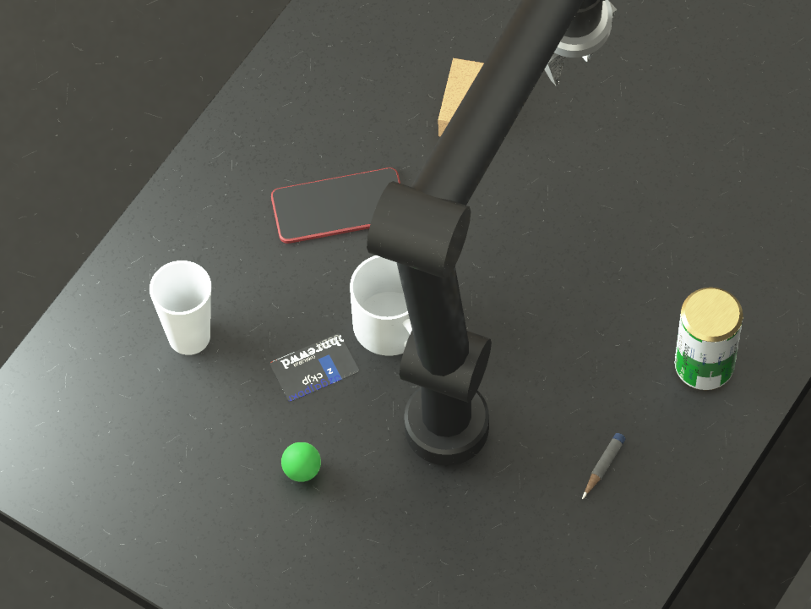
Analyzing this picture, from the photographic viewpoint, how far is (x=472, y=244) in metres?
3.304

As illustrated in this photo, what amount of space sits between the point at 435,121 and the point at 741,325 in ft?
1.575

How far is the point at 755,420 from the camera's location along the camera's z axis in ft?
10.467

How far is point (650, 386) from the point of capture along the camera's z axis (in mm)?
3213

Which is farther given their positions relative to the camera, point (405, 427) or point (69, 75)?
point (69, 75)

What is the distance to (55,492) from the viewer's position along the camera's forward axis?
10.390 feet

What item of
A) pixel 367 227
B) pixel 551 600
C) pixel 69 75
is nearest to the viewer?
pixel 551 600

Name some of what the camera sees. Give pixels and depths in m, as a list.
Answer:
- phone (329,205): 3.323 m
- cup (183,304): 3.238 m

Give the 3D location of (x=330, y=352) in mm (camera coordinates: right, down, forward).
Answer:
(-83, 53, 3241)

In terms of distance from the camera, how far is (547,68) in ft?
10.228

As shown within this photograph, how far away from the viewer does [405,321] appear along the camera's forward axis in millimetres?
3175

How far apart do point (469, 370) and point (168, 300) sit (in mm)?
394

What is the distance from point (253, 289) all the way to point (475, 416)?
307 mm

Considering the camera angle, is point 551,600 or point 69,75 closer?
point 551,600

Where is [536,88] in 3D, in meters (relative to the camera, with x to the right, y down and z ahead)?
(0.152, -0.251, 3.402)

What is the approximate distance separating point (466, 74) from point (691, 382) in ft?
1.508

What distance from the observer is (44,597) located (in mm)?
4019

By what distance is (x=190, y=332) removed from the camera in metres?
3.189
